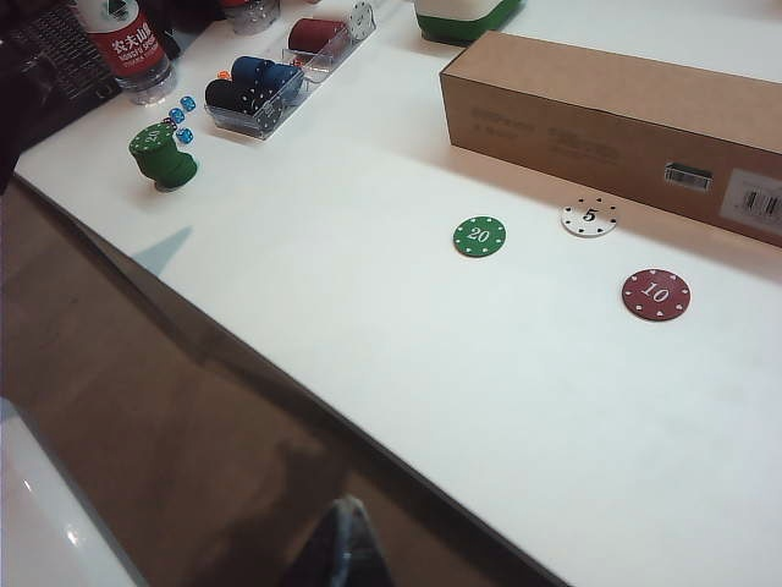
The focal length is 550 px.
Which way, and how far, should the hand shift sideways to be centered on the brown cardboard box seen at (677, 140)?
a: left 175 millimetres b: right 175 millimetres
b
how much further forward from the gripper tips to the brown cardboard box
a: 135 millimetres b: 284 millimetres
b
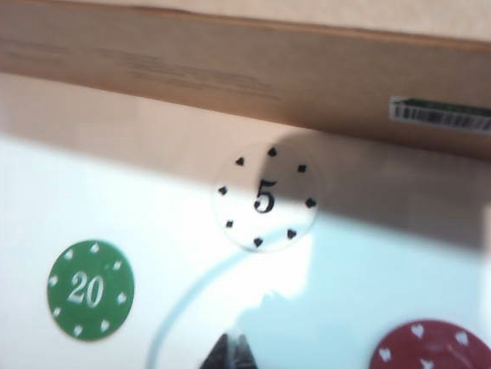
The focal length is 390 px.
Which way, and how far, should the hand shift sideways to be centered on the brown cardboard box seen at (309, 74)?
right 17 millimetres
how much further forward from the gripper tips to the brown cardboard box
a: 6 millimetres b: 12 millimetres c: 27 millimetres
c
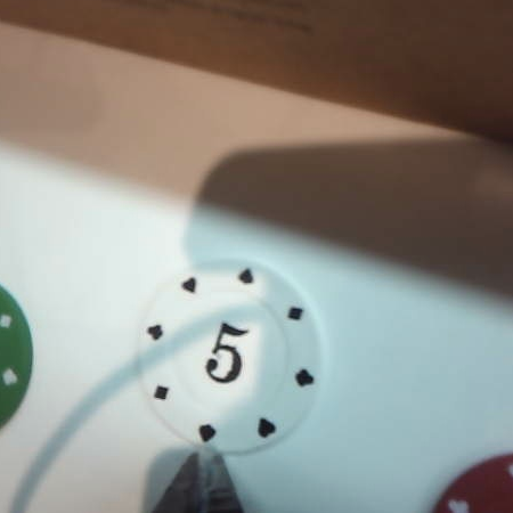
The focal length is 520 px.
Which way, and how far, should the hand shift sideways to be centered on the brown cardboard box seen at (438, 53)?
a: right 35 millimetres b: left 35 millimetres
a
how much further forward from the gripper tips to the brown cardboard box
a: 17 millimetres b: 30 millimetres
a
